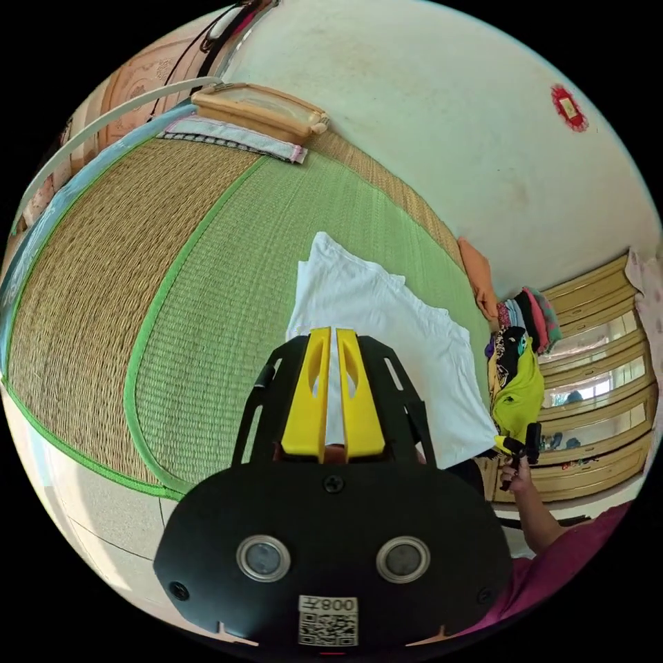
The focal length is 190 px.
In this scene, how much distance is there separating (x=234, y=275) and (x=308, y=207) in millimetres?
207

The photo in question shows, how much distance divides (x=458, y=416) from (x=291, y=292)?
45.6 cm

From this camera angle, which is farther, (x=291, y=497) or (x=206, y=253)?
(x=206, y=253)

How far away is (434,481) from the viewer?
0.147 ft

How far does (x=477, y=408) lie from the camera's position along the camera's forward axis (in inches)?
17.65

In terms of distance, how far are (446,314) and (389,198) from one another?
399 millimetres

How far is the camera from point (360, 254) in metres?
0.36

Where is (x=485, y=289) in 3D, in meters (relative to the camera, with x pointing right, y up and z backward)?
(0.696, 0.221, -0.719)

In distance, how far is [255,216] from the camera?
250 millimetres

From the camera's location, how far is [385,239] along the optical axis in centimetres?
42.4

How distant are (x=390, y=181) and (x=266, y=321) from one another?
71.2cm

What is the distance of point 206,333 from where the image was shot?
7.13 inches

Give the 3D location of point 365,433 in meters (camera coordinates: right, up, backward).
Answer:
(0.012, -0.035, -0.066)

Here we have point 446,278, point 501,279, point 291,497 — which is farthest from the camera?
point 501,279

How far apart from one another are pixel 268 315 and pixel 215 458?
6.69 inches

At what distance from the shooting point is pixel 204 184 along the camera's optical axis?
0.694 feet

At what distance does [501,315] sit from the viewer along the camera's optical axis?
1016 millimetres

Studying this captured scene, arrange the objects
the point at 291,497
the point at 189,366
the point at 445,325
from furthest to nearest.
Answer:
the point at 445,325 > the point at 189,366 > the point at 291,497

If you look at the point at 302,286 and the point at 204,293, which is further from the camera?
the point at 302,286

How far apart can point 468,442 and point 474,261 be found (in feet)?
2.74

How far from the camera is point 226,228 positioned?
0.723ft

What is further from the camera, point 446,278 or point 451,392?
point 446,278

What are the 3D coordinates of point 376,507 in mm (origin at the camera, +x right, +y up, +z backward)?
(12, -47, -40)
